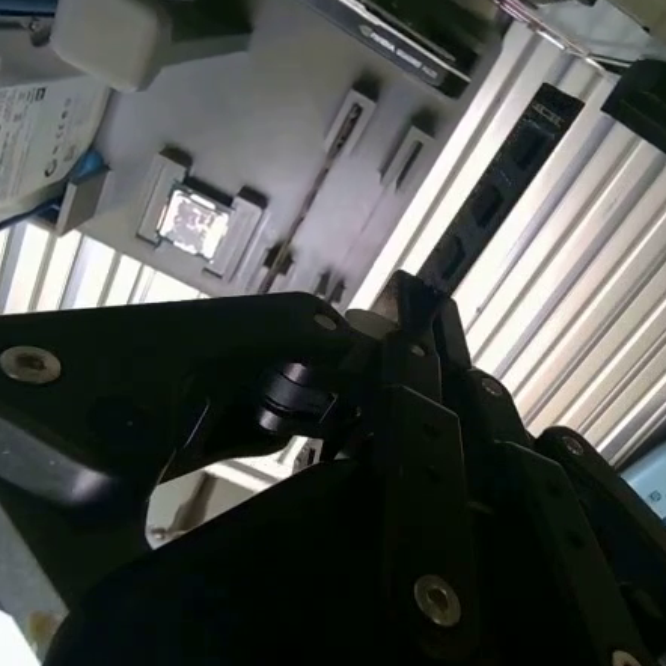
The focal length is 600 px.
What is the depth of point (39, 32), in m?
0.234
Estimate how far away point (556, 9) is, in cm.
21.2
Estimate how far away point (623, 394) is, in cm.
41.2
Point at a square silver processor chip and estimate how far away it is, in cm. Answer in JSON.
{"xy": [195, 223], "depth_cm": 34.1}
